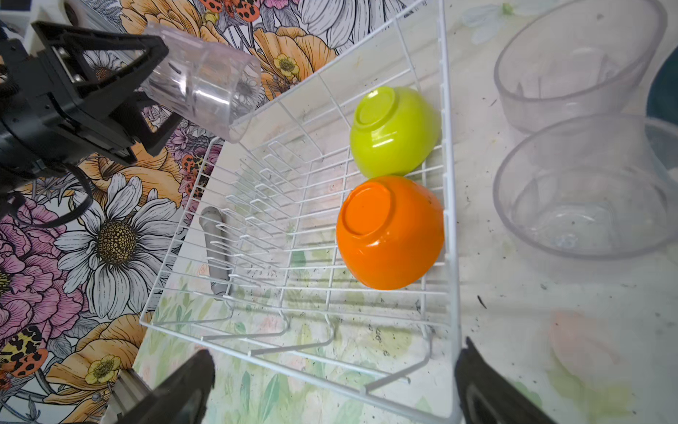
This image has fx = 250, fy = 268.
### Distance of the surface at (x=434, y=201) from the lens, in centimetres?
Somewhere near 23.7 cm.

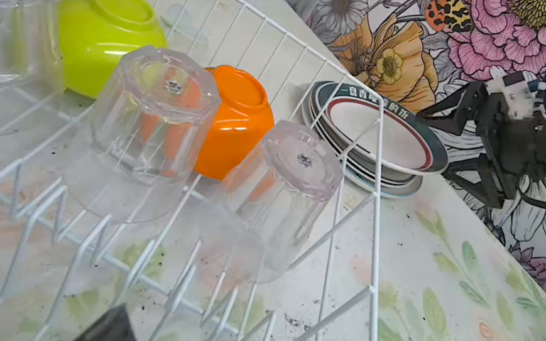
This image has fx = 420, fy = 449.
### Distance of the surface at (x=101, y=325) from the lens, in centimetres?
Somewhere near 10.0 cm.

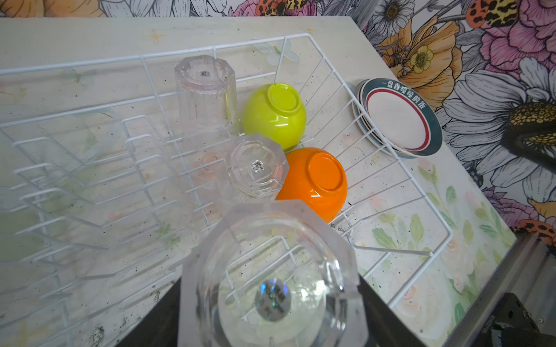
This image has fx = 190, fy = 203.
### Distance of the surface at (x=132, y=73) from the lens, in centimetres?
Somewhere near 32.7 cm.

